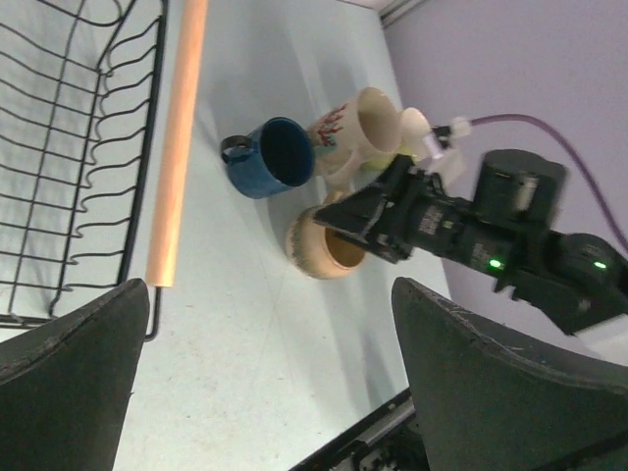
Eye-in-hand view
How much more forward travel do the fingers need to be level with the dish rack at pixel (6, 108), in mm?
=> 283 millimetres.
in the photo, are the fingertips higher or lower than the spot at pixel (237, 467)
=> Higher.
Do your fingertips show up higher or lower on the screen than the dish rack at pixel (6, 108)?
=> Lower.
